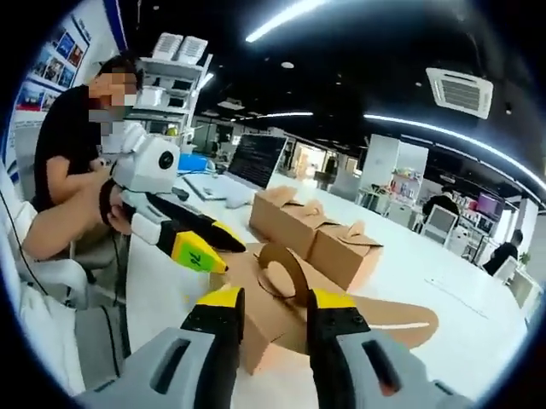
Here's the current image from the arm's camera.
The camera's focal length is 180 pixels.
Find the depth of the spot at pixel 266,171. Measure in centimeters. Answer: Depth: 70.1 cm.
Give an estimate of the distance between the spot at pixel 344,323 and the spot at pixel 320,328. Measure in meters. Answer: Around 0.011 m.
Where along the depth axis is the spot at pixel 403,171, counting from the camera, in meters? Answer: Around 3.118 m.
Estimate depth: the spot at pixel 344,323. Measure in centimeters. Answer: Maybe 6.4 cm.
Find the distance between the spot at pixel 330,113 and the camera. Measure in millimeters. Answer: It's 4290 mm away.
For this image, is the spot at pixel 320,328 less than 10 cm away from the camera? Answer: yes
